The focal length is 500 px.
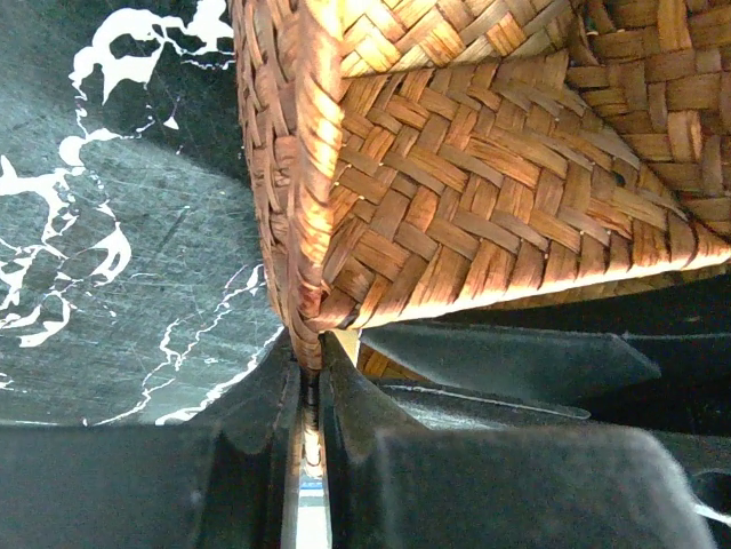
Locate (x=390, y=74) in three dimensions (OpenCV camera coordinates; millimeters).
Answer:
(7, -56, 141)

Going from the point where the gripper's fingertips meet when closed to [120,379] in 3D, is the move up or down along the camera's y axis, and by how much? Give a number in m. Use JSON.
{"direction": "down", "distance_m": 0.032}

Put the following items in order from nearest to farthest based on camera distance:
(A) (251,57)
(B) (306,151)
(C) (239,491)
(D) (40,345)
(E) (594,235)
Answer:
(C) (239,491), (B) (306,151), (A) (251,57), (E) (594,235), (D) (40,345)

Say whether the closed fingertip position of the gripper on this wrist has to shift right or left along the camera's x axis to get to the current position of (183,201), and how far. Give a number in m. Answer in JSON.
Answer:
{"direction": "left", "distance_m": 0.042}

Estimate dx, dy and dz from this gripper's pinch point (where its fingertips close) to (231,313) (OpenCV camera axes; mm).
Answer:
(-42, -2, 65)

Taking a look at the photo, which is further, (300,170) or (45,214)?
(45,214)

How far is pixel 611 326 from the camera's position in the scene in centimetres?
13.2

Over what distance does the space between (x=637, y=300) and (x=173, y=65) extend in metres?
0.134

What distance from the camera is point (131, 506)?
1.14 inches

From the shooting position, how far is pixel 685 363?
13.5 centimetres

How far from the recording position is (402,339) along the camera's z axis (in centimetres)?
14.3

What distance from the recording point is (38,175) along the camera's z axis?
132 millimetres

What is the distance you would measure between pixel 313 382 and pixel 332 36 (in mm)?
76

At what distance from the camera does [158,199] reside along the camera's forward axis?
0.499ft

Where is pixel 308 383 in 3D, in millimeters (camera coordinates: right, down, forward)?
(-13, 25, 113)

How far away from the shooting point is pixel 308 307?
3.98 inches

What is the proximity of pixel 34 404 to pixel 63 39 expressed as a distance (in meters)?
0.189

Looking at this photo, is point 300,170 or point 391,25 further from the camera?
point 391,25

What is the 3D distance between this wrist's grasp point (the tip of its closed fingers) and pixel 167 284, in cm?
7.2

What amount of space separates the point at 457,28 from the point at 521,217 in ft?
0.179

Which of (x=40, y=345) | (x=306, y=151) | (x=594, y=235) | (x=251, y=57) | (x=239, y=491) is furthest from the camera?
(x=40, y=345)

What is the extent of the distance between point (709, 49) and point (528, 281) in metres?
0.070

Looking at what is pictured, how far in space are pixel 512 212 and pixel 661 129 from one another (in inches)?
1.82

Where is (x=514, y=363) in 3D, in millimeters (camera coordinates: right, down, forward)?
(41, 25, 142)

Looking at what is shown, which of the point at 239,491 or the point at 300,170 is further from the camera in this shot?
the point at 300,170

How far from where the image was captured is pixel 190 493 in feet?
0.102

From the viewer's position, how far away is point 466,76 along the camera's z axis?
0.470ft
